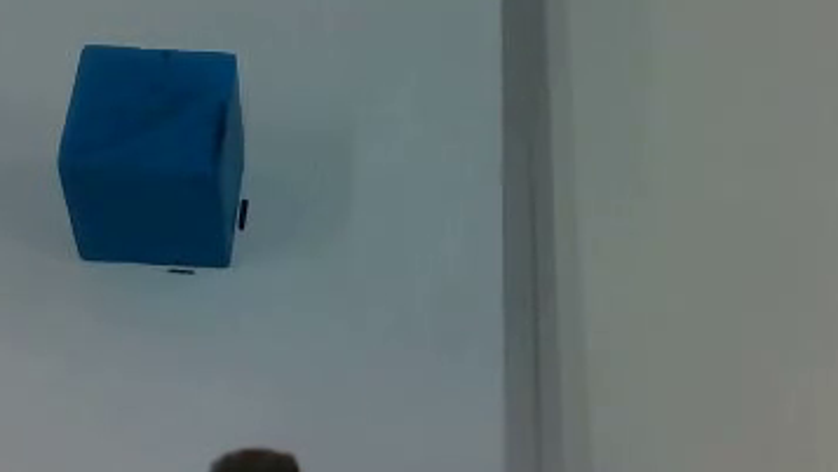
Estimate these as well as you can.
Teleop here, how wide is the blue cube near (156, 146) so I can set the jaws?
around 5.8 cm

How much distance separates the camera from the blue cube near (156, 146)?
around 42.9 cm

